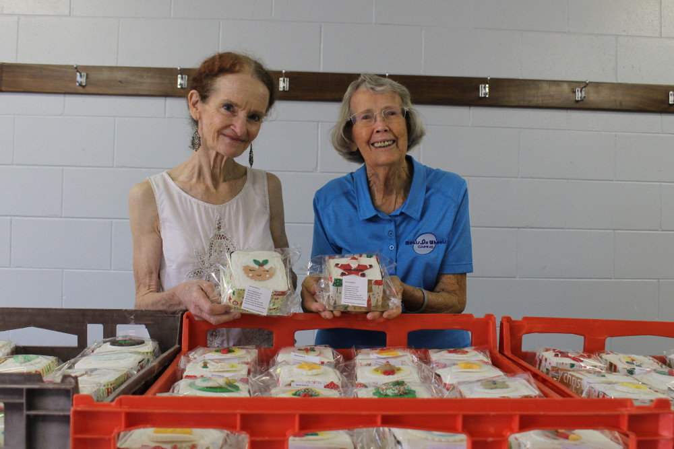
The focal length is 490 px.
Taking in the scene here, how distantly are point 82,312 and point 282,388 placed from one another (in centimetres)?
50

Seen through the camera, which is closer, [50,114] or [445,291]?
[445,291]

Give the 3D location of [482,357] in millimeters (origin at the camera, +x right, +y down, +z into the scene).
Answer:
(318, 291, 1063)

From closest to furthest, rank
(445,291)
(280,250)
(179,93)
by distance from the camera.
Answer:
(280,250) → (445,291) → (179,93)

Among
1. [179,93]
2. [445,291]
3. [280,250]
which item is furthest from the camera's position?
[179,93]

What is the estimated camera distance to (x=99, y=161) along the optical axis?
8.69ft

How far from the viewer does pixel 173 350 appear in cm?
107

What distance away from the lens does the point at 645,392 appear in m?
0.88

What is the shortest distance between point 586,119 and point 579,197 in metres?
0.44

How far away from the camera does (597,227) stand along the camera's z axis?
2768 millimetres

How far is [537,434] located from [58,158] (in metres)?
2.70

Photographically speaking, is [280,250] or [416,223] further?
[416,223]

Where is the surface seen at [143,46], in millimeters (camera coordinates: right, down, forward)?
(-1044, -963, 2631)

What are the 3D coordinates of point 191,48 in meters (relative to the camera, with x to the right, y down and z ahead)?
(-0.79, -0.95, 2.64)

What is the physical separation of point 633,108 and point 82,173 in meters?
3.06

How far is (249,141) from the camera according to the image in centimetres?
165

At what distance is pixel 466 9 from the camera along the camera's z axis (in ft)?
8.84

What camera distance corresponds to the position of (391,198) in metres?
1.68

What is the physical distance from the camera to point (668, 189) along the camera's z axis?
2.77 meters

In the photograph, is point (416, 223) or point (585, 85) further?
point (585, 85)

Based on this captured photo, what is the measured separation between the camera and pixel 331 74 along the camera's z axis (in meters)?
2.64

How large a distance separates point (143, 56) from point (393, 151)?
1.73 meters

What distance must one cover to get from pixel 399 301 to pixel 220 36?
81.3 inches
